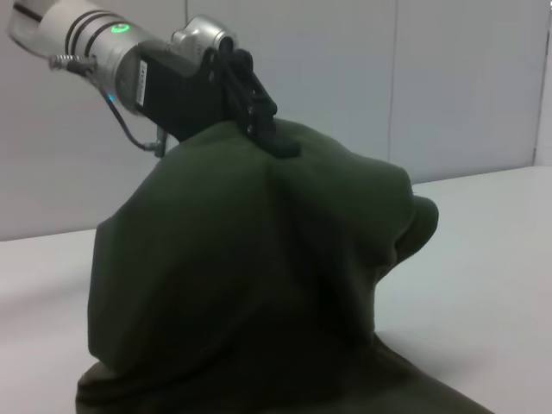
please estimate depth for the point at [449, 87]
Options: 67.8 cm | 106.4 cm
106.4 cm
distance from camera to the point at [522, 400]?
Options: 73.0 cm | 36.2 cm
36.2 cm
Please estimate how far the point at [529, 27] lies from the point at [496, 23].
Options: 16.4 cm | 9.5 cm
9.5 cm
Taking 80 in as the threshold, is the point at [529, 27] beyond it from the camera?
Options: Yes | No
No
